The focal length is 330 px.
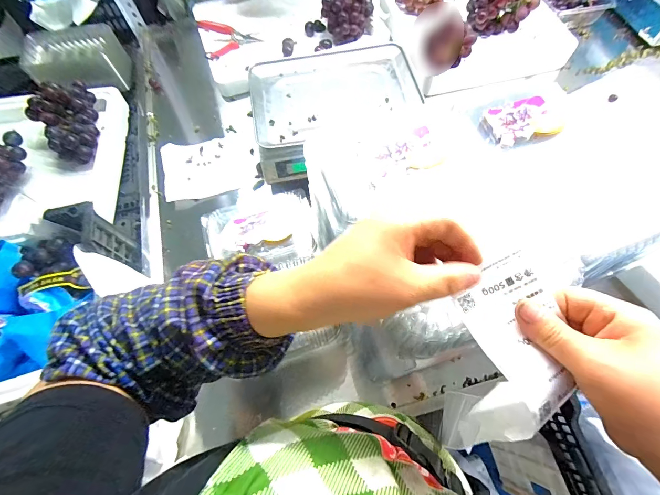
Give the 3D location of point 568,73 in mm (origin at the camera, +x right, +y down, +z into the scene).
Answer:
(576, -421, 780)

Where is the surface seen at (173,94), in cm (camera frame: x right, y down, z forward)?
(-49.2, -48.2, 102.4)

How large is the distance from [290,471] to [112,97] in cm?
87.6

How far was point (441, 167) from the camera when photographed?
394 millimetres

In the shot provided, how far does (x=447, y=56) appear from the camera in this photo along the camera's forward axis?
0.67m

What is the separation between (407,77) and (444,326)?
0.57m

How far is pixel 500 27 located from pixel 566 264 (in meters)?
0.77

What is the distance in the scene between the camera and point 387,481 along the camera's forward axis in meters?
0.24

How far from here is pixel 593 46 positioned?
88.4 cm

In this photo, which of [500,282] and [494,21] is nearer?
[500,282]

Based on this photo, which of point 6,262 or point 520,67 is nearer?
point 6,262

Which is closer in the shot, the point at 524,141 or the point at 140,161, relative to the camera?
the point at 524,141

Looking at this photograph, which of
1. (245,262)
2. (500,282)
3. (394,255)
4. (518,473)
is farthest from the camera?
(518,473)

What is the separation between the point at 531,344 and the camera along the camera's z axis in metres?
0.23

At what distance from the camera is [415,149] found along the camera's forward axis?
0.40 m

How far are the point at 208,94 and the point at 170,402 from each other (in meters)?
1.09

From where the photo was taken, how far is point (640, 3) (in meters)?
0.77

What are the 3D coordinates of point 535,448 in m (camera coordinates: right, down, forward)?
(0.539, 0.527, 0.854)

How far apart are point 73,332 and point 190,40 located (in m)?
1.03

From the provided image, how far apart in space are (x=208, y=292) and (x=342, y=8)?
793 millimetres

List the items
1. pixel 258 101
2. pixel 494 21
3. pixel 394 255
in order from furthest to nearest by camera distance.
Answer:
pixel 494 21, pixel 258 101, pixel 394 255

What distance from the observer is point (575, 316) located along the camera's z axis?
22.4 cm

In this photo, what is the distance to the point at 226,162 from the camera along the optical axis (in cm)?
72.0
